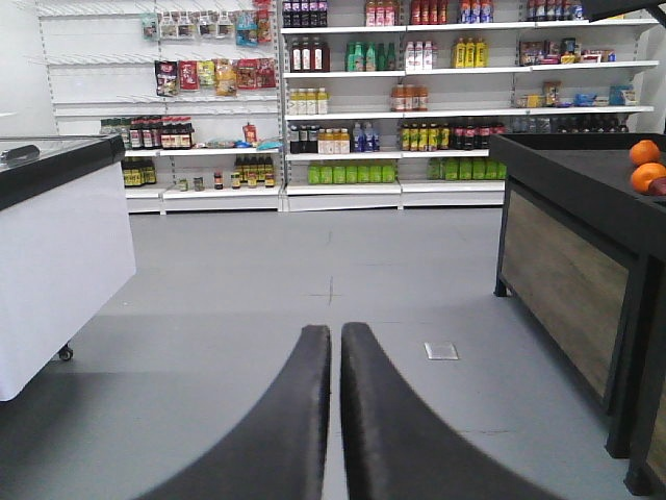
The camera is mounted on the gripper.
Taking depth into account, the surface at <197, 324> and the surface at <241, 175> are 2.01 meters apart.
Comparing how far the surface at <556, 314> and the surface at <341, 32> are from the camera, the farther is the surface at <341, 32>.
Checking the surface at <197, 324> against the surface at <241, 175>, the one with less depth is the surface at <197, 324>.
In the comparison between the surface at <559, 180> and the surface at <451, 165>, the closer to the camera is the surface at <559, 180>.
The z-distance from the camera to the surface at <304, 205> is 3.95 meters.
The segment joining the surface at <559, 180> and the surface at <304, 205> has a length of 2.59 meters.
